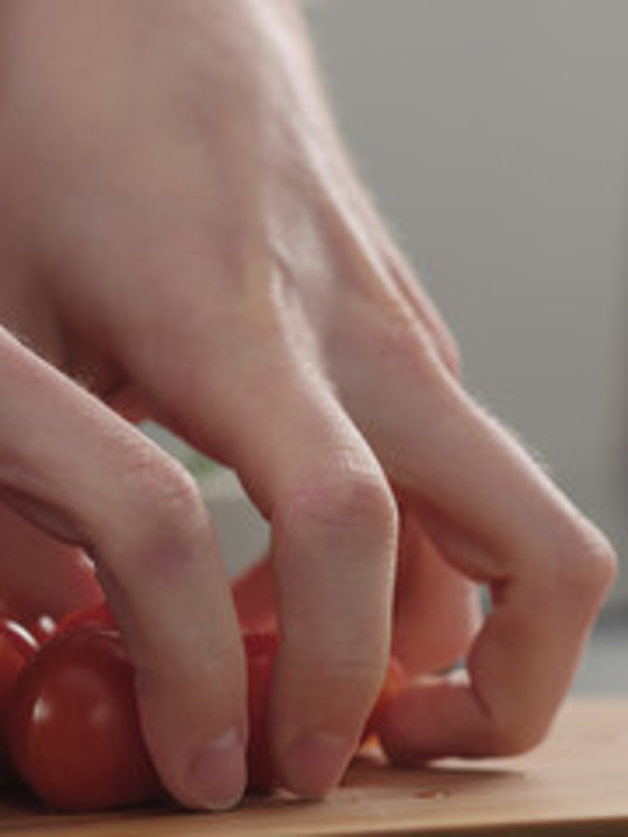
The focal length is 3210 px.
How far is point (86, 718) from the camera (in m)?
0.511
